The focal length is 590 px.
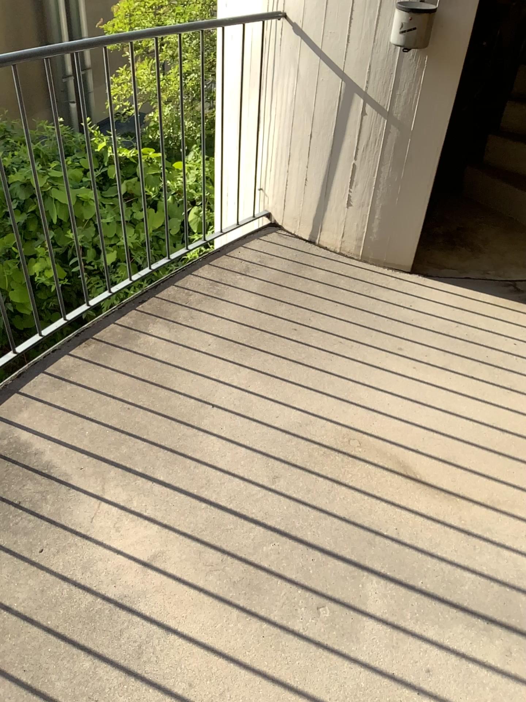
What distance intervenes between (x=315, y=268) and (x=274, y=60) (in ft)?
3.33

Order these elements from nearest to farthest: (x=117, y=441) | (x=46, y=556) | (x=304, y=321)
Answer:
(x=46, y=556) → (x=117, y=441) → (x=304, y=321)

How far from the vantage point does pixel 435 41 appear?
2.35 m

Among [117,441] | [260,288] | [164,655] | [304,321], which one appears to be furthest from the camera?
[260,288]

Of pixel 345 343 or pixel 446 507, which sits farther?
pixel 345 343

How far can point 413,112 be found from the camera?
2.53 m

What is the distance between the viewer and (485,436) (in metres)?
2.07

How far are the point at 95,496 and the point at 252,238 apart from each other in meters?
1.76

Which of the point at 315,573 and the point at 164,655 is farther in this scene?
the point at 315,573

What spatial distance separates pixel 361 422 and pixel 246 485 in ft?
1.65

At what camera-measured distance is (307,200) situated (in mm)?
3027

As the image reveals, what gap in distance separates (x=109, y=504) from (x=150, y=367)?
637 mm

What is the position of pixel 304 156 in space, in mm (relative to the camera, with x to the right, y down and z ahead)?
(199, -960, 2926)

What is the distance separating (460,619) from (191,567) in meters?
0.71

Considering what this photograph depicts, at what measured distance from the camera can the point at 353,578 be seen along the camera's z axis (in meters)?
1.59

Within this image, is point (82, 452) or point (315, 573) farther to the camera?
point (82, 452)

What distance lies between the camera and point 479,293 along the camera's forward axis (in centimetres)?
284

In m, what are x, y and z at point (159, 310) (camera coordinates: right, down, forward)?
(-0.46, -0.17, 2.55)

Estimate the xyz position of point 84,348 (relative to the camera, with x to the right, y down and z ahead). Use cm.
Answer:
(-70, 0, 230)

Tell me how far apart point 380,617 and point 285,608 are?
0.81 feet

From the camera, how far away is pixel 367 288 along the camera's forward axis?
2803mm

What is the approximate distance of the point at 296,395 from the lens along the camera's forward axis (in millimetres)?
2170

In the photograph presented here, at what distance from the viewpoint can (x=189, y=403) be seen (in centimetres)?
210
